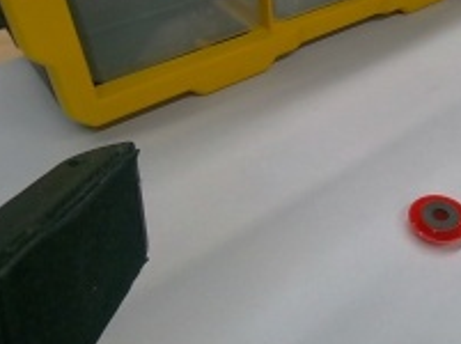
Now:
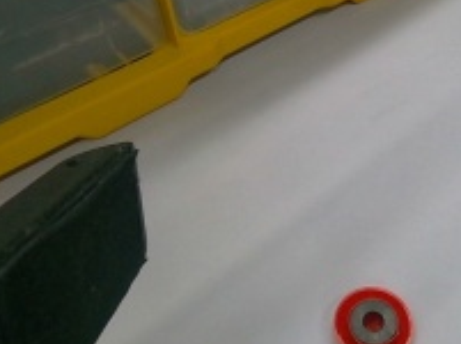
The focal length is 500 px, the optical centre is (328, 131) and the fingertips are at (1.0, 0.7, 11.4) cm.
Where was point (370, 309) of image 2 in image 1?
[438, 207]
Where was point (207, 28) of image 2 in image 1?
[292, 18]
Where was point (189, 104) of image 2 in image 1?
[273, 76]
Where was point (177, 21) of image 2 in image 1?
[272, 8]
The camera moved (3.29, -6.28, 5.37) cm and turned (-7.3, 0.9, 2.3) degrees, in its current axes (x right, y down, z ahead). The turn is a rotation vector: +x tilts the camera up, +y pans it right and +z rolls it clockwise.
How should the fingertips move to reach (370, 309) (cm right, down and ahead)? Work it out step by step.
Same point in image 1: (438, 207)
Lens distortion: small
With the camera's turn undone = (438, 207) rotated by (7.3, -0.9, -2.3) degrees = (430, 138)
Disparity in y = 138 − 309 = -171 px
Pixels from centre = 138 − 131 = 7 px
Depth = (focal length × move down − pixels from centre × move ahead) ÷ disparity = (500 × (-6.28) − 7 × 5.37) ÷ (-171) = (-3140 − 37.59) ÷ (-171) = -3177.59 ÷ (-171) = 18.6 cm
Right of the camera = (x − centre x) × depth ÷ focal length = (370 − 328) × 18.6 ÷ 500 = 1.6 cm
Down from the camera = (y − centre y) × depth ÷ focal length = (309 − 131) × 18.6 ÷ 500 = 6.6 cm
Offset = (right, down, depth) − fingertips = (1.6, 6.6, 18.6) − (1.0, 0.7, 11.4) = (0.6, 5.9, 7.2) cm
Between the fingers? no
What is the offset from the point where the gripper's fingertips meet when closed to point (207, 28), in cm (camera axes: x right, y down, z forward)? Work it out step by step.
Same point in image 1: (292, 18)
Lens distortion: small
With the camera's turn undone = (292, 18) rotated by (7.3, -0.9, -2.3) degrees = (277, -50)
Disparity in y = -50 − 28 = -78 px
Pixels from centre = -50 − 131 = -181 px
Depth = (focal length × move down − pixels from centre × move ahead) ÷ disparity = (500 × (-6.28) − (-181) × 5.37) ÷ (-78) = (-3140 − (-971.97)) ÷ (-78) = -2168.03 ÷ (-78) = 27.8 cm
Right of the camera = (x − centre x) × depth ÷ focal length = (207 − 328) × 27.8 ÷ 500 = -6.7 cm
Down from the camera = (y − centre y) × depth ÷ focal length = (28 − 131) × 27.8 ÷ 500 = -5.7 cm
Offset = (right, down, depth) − fingertips = (-6.7, -5.7, 27.8) − (1.0, 0.7, 11.4) = (-7.7, -6.4, 16.4) cm
Between the fingers? no
